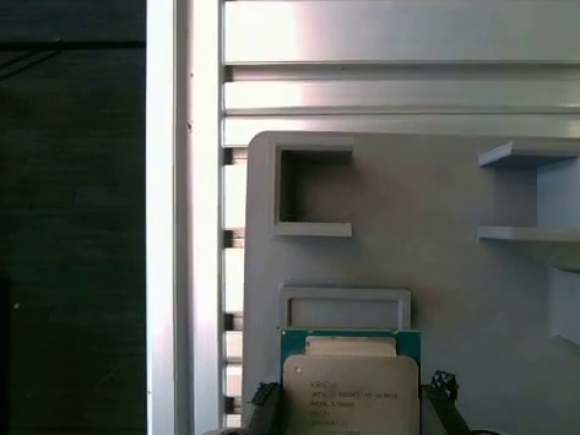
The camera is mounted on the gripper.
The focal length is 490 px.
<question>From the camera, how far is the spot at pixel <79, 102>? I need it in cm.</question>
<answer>Its depth is about 111.5cm.</answer>
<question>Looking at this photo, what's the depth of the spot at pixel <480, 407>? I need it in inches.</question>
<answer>About 8.7in from the camera.</answer>
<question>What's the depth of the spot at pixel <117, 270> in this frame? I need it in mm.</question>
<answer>1103mm from the camera.</answer>
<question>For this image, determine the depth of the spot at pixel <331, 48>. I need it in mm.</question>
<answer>It's about 232mm away.</answer>
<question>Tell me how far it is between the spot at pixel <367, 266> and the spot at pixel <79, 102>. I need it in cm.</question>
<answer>Approximately 106.4cm.</answer>
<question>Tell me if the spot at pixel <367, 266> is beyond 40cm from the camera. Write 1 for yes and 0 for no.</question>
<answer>0</answer>
